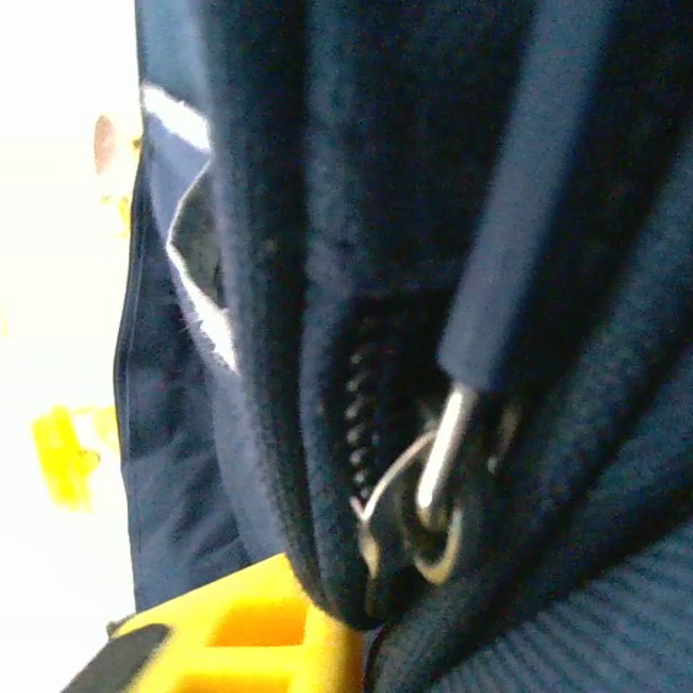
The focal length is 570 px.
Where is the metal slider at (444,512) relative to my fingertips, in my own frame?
0.1 inches right, 1.3 inches up and 1.0 inches back in the gripper frame.

